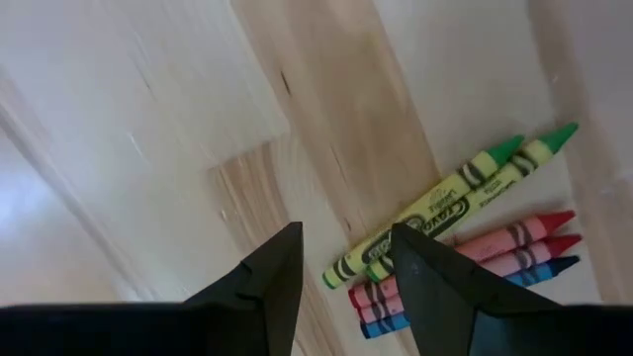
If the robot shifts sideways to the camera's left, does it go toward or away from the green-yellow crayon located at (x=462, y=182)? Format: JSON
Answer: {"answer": "away from"}
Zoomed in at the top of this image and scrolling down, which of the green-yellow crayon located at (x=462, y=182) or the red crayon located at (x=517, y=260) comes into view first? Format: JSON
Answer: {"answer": "the green-yellow crayon"}
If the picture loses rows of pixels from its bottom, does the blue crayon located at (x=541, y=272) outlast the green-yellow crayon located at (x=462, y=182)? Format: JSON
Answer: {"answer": "no"}
